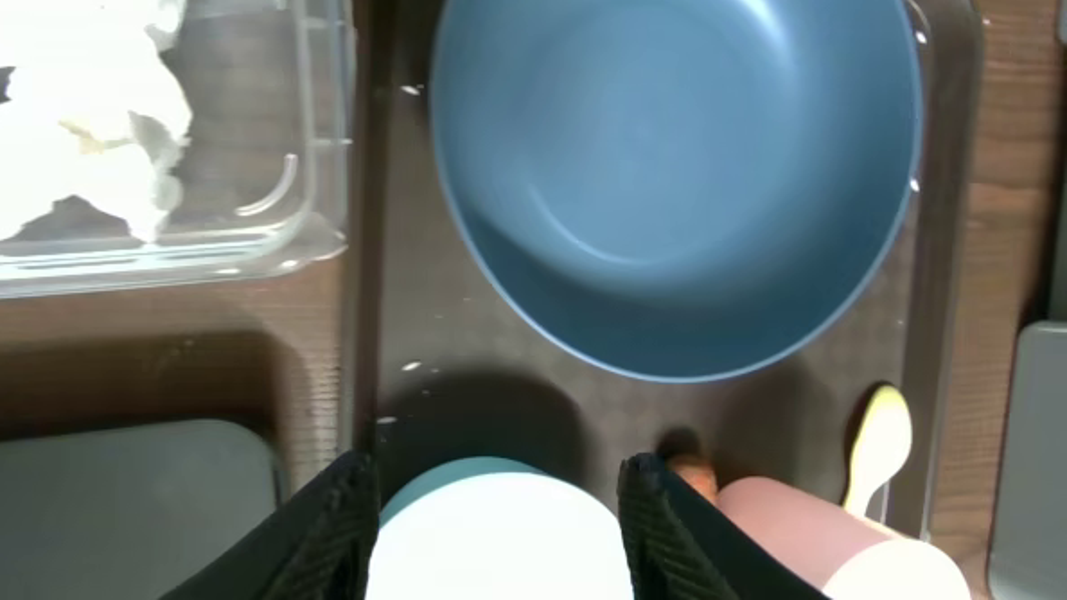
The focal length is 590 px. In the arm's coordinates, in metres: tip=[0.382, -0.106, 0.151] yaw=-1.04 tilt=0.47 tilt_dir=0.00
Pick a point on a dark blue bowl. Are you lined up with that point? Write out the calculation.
Dark blue bowl: pixel (678, 99)
Where the gripper would land: (402, 337)
Gap right in the picture ≈ 0.123 m
Gap up in the picture ≈ 0.106 m
Picture right, in the arm's axes = (cos(yaw), sin(yaw)) = (cos(-1.04), sin(-1.04)) = (0.506, -0.862)
Picture up, in the arm's axes = (-sin(yaw), cos(yaw)) = (0.862, 0.506)
Move = gap right × picture right + gap up × picture up = 0.123 × (0.506, -0.862) + 0.106 × (0.862, 0.506) = (0.154, -0.052) m
New position = tip + move = (0.382, -0.106) + (0.154, -0.052) = (0.536, -0.158) m
Distance to move = √(0.154² + (-0.052)²) = 0.163 m
Lined up (within 0.02 m)? 0.163 ≥ 0.02, so no
